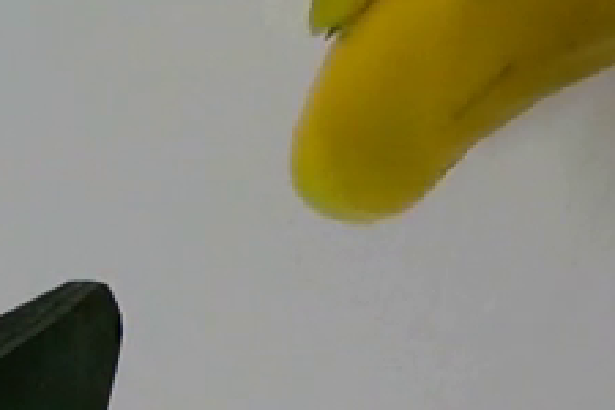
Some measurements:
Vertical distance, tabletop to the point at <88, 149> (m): 0.000
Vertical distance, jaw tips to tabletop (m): 0.093
